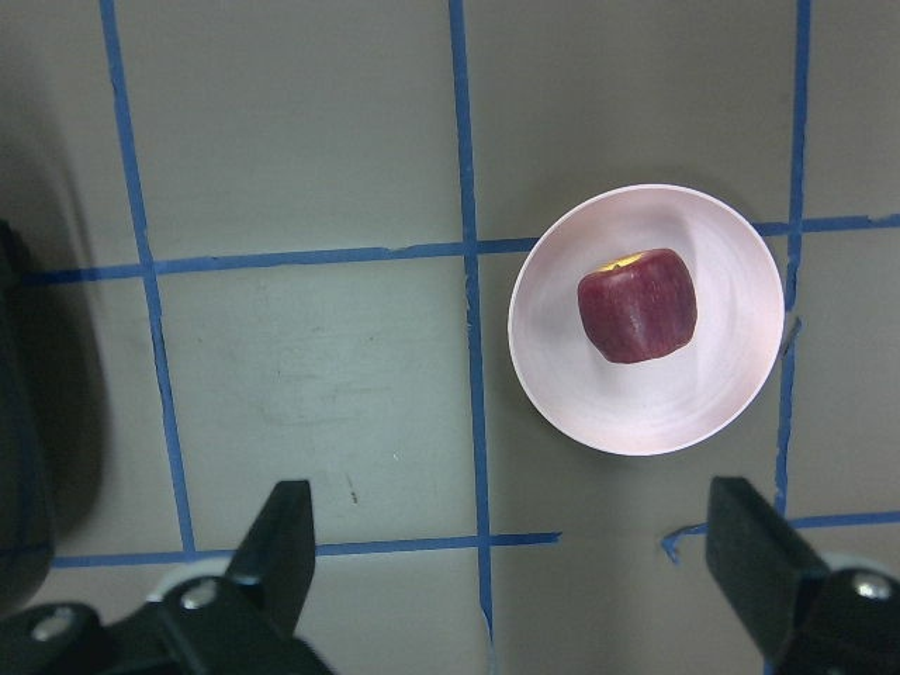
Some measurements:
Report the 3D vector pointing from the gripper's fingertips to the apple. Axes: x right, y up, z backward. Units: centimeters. (9.7, 5.9, -25.1)
